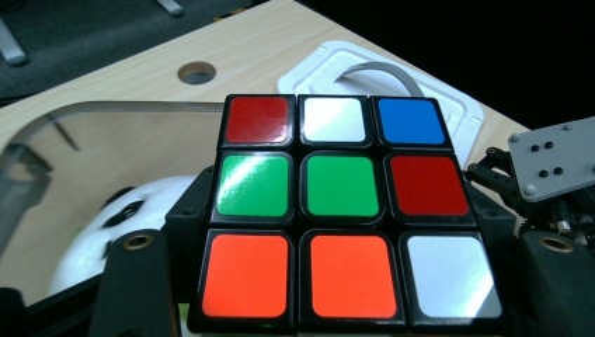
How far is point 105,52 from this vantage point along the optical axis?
1.397 m

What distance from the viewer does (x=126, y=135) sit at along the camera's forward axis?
0.625 ft

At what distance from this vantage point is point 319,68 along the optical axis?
42.0 cm

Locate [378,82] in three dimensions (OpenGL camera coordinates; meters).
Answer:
(0.111, 0.119, -0.419)

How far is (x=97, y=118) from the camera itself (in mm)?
177

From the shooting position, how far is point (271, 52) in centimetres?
44.2

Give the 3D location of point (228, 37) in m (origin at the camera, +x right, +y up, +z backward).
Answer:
(-0.105, 0.198, -0.457)

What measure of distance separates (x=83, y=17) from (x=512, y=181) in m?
1.980

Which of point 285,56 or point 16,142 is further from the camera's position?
point 285,56

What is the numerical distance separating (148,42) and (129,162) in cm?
152.9

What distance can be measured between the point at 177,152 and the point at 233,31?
1.071 ft

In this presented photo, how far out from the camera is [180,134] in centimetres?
19.6

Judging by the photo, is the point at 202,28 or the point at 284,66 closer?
the point at 284,66

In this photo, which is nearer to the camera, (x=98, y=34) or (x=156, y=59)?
(x=156, y=59)

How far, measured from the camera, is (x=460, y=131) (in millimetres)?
367

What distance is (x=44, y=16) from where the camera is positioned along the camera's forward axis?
4.994 feet

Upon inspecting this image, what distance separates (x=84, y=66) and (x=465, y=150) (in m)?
1.555
